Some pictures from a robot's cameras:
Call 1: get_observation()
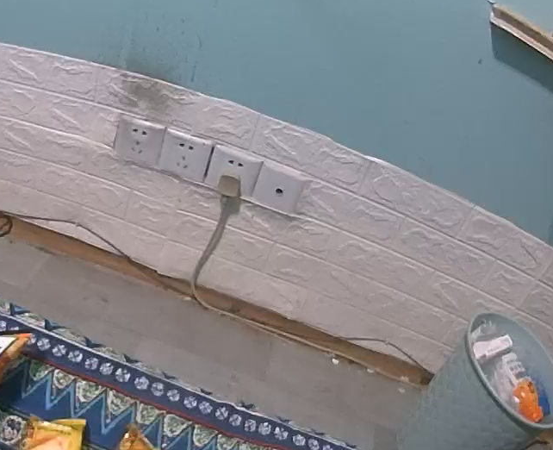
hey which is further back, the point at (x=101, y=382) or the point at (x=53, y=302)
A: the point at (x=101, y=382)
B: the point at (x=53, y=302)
B

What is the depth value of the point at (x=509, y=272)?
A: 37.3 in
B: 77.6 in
A

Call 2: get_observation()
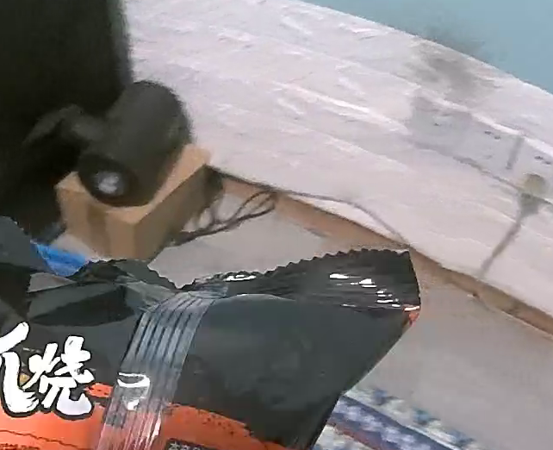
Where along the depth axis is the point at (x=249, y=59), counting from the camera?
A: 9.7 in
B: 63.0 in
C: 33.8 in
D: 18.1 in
C

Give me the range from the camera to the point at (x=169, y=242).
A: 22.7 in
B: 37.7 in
B

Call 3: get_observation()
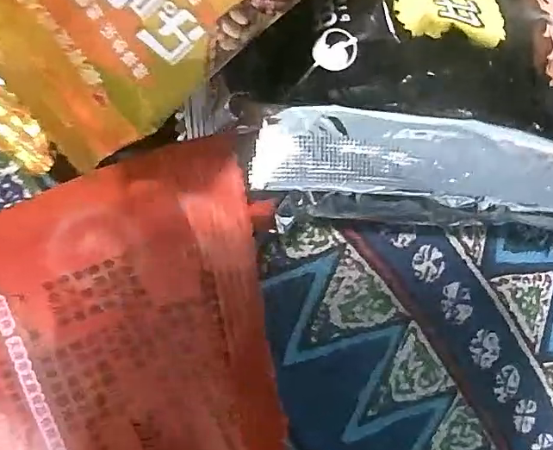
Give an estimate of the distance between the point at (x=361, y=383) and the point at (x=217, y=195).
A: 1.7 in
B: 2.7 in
B

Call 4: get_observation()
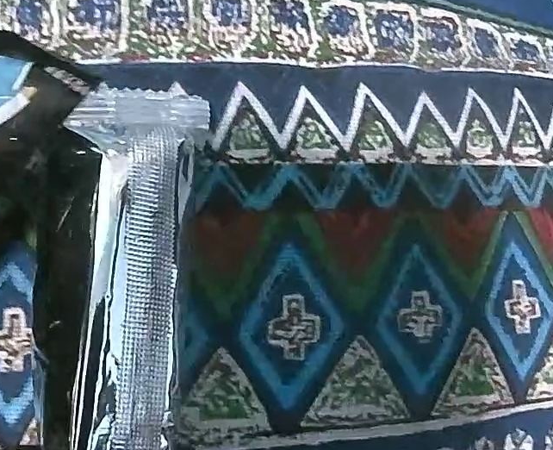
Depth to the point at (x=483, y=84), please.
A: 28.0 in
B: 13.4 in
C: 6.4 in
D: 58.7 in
C

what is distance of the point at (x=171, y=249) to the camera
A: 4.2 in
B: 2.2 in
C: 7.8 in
A

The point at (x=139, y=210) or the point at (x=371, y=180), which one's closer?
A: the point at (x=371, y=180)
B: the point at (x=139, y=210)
B

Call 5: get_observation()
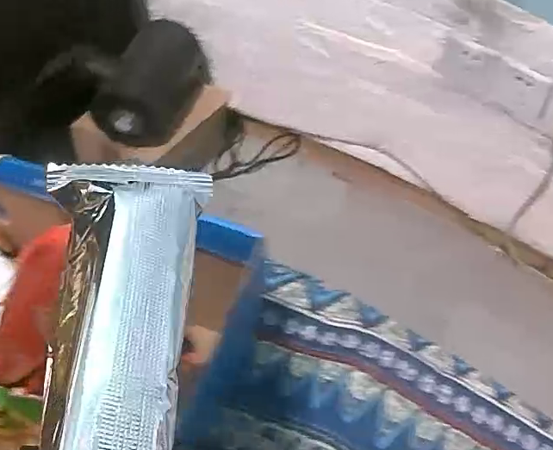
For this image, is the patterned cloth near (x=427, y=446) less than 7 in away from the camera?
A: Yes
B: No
B

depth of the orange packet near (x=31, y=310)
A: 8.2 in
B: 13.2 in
A

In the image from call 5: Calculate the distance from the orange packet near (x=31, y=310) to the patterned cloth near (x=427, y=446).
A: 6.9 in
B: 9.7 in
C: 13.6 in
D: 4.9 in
B

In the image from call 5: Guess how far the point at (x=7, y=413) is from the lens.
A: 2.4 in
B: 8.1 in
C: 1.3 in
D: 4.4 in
B

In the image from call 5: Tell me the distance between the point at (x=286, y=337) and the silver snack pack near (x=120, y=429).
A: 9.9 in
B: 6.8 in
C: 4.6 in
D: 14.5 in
A

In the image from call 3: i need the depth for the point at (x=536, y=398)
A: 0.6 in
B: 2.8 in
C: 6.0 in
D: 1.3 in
C

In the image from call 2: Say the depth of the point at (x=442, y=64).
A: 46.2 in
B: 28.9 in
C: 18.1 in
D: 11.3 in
B

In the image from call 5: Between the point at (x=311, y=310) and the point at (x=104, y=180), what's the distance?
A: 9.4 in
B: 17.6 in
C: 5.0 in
A

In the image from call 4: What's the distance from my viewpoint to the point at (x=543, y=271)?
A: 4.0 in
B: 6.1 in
B

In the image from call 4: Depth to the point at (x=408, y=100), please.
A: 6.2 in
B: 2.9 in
A

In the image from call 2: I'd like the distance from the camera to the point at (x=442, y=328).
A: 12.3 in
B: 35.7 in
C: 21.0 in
B

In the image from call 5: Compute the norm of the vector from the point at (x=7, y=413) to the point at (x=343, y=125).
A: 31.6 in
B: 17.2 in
A

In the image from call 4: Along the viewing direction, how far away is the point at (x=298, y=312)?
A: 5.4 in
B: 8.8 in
A

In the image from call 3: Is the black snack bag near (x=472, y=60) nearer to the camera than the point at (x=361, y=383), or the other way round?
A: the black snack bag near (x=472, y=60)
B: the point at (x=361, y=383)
A

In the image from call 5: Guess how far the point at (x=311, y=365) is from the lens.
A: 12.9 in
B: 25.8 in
A

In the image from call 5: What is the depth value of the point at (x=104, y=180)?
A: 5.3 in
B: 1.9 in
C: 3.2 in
A

